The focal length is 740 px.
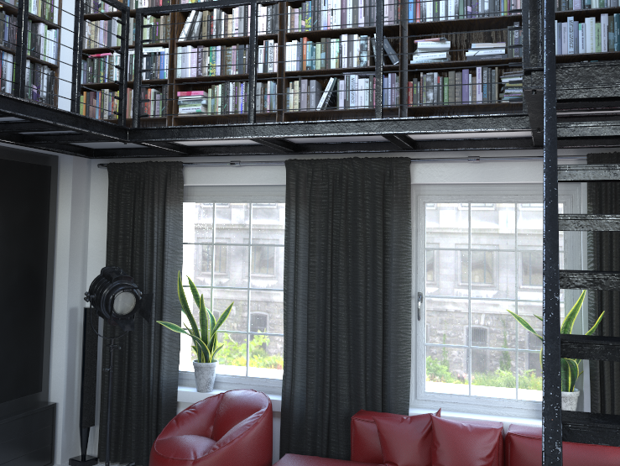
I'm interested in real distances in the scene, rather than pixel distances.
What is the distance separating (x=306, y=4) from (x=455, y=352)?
272cm

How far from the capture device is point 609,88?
2.87 meters

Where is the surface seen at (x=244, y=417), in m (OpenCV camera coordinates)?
(-0.45, 1.25, 5.13)

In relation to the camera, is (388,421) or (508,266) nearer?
(388,421)

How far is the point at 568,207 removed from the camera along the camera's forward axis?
5121mm

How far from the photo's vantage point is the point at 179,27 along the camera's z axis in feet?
18.6

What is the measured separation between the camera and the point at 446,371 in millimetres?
5393

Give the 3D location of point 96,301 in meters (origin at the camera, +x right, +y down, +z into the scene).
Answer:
(-1.49, 0.48, 5.19)

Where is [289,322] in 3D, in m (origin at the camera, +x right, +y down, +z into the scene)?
(-0.15, 0.65, 5.51)

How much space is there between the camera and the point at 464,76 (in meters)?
4.97

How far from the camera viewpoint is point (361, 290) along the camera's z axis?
5300 mm

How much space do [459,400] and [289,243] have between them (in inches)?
64.5

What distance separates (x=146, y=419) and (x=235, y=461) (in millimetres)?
1288

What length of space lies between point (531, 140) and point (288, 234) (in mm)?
1845

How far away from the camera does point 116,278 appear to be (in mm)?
5150

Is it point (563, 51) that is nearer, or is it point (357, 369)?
point (563, 51)

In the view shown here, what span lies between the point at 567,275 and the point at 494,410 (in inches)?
129

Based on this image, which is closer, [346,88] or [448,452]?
[448,452]

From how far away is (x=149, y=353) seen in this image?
584cm

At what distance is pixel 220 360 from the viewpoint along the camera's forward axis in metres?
5.93

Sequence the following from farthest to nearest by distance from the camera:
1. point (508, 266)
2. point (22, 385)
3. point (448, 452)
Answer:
point (22, 385), point (508, 266), point (448, 452)

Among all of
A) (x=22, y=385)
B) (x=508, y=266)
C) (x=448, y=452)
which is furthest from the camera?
(x=22, y=385)

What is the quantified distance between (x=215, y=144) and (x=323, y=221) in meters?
1.05
